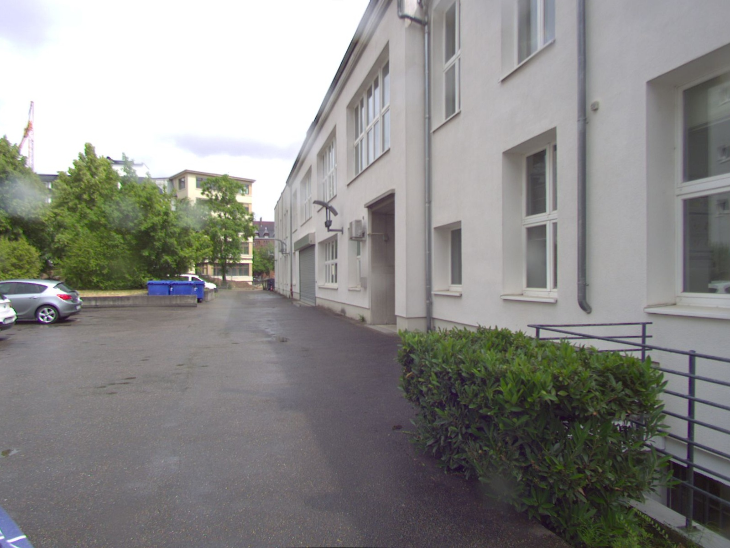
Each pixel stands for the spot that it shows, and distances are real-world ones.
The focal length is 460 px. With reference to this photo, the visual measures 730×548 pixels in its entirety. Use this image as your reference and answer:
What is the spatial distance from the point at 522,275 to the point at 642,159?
2950 millimetres

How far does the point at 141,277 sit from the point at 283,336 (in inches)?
805

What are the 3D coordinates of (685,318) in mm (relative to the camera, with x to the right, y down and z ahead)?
(3184, 427, 4716)

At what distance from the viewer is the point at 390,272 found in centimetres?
1363

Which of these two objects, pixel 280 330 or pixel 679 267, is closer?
pixel 679 267

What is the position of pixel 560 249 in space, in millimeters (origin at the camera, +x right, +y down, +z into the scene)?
(2692, -328, 6427)

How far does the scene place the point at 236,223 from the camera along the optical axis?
59157mm

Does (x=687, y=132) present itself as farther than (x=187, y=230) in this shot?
No

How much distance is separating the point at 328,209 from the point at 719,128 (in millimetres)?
12831

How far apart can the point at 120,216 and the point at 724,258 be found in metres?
29.6

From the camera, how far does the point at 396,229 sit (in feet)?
37.1

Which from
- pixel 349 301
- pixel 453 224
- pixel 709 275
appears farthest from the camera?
pixel 349 301

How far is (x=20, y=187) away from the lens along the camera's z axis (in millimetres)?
37066

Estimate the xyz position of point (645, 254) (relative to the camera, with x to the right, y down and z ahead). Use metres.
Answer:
(3.07, -0.21, 5.17)

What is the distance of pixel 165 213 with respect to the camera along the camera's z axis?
28840 millimetres

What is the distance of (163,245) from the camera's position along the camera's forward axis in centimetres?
2974

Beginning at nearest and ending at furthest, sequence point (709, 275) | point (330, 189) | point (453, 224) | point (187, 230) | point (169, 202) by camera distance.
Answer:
point (709, 275) → point (453, 224) → point (330, 189) → point (187, 230) → point (169, 202)

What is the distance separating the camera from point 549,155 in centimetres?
730

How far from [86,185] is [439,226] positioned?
41.5m

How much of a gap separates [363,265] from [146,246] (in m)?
20.4

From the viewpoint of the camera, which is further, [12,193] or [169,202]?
[12,193]

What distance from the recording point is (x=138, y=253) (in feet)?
98.7

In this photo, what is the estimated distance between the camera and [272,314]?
60.9 ft
